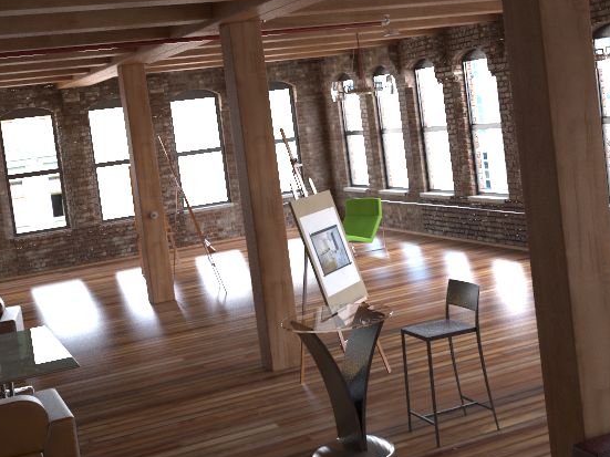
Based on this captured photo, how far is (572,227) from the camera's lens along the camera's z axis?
14.8ft

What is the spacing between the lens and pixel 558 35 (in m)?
4.43

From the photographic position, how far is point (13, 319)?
9840mm

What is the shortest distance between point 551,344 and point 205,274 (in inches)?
404

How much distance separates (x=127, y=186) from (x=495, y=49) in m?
7.59

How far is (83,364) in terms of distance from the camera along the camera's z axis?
394 inches

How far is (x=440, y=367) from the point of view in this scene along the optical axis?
26.9 feet

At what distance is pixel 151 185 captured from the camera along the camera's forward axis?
12.7 m

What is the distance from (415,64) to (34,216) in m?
7.00

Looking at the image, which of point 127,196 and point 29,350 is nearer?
point 29,350

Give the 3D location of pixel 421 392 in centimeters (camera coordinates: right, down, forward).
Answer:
(90, 126, 761)

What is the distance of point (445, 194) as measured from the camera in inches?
595

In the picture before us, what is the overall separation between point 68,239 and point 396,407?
36.0ft

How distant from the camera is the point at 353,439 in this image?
639cm

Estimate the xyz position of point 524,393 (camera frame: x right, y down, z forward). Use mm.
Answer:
(1617, 1214, 7243)

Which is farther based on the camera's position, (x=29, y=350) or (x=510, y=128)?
(x=510, y=128)

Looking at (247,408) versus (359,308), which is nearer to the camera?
(359,308)

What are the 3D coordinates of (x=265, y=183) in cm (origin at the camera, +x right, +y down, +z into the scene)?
(-35, -40, 861)

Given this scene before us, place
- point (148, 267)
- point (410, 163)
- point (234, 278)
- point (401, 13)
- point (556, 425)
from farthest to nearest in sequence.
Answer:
point (410, 163) → point (234, 278) → point (148, 267) → point (401, 13) → point (556, 425)

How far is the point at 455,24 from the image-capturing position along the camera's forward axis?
12717mm

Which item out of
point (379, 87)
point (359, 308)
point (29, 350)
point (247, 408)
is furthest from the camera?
point (379, 87)

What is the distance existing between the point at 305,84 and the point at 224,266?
4.81m

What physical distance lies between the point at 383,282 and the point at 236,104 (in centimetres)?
440
